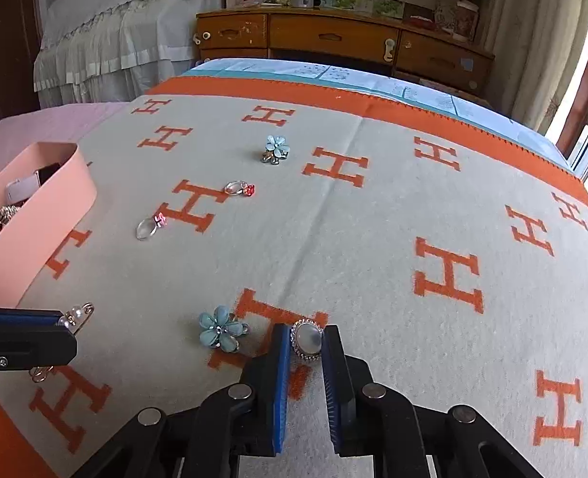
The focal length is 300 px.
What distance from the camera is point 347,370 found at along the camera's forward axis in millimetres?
86

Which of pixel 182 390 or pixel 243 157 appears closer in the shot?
pixel 182 390

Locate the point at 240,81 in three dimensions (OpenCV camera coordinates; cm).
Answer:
(-7.8, -22.8, 37.6)

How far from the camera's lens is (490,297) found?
147 mm

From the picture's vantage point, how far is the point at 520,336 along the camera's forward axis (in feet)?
0.42

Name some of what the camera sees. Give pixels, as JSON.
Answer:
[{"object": "oval white-stone ring", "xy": [307, 340]}]

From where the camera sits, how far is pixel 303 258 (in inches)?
6.46

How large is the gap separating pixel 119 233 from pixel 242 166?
0.349 ft

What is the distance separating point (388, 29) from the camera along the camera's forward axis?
2.666 feet

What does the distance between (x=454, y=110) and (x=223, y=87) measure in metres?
0.33

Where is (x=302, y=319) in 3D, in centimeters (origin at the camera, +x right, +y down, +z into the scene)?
(0.4, 3.9, 13.9)

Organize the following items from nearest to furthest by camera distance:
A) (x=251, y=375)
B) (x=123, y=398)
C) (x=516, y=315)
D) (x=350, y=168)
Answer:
(x=251, y=375), (x=123, y=398), (x=516, y=315), (x=350, y=168)

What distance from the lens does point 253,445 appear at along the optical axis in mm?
63

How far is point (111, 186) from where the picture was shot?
0.21 metres

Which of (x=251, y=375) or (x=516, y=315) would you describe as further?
(x=516, y=315)

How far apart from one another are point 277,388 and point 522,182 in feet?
1.02

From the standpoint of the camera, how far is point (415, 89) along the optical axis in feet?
1.32

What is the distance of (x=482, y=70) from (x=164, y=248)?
45.16 inches
